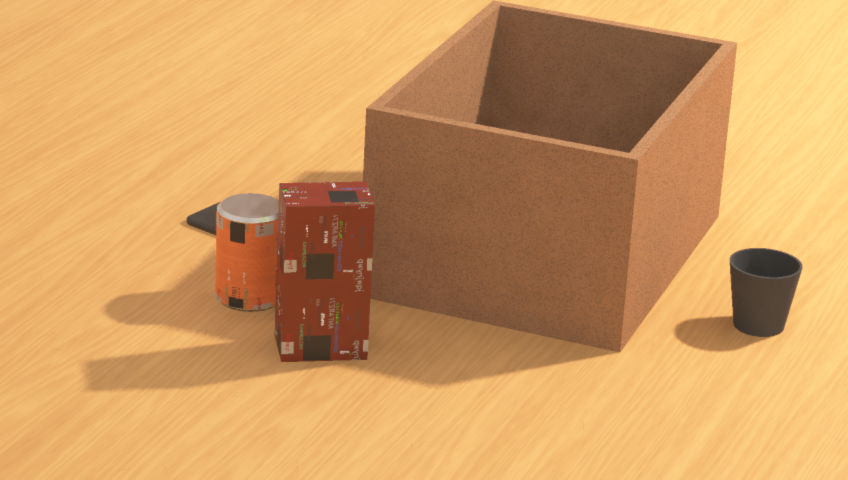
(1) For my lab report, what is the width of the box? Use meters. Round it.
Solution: 0.1 metres.
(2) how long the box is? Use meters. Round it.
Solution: 0.2 metres.
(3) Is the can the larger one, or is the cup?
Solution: The can.
